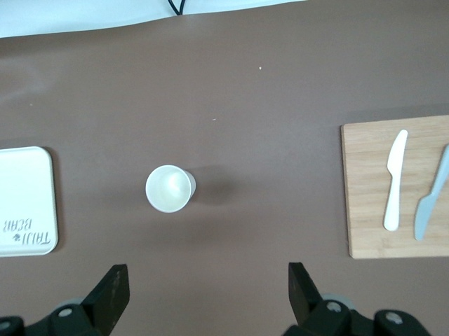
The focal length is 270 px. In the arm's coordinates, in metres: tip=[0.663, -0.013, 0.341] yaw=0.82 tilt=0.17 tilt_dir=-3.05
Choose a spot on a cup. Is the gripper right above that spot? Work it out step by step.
Cup: at (170, 187)
Where the gripper would land: (243, 200)
Error right in the image ≈ -0.126 m
Error up in the image ≈ 0.028 m
Image right, in the arm's axes = (cos(yaw), sin(yaw)) = (cos(0.82), sin(0.82)) = (0.682, 0.731)
Image up, in the arm's axes = (-sin(yaw), cos(yaw)) = (-0.731, 0.682)
Move = error right × image right + error up × image up = -0.126 × (0.682, 0.731) + 0.028 × (-0.731, 0.682) = (-0.106, -0.073) m
Target = tip + move = (0.663, -0.013) + (-0.106, -0.073) = (0.557, -0.086) m
Length of the move = √((-0.106)² + (-0.073)²) = 0.129 m
Lined up (within 0.02 m)? 0.129 ≥ 0.02, so no
